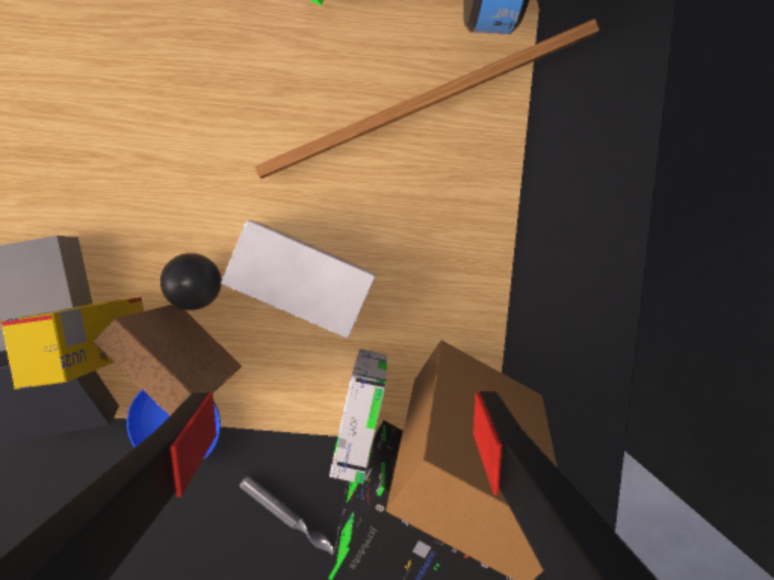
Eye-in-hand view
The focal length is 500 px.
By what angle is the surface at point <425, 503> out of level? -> 19 degrees
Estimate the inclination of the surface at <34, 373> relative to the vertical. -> 90 degrees
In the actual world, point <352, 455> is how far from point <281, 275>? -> 133 mm
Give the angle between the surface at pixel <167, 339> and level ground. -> 90 degrees
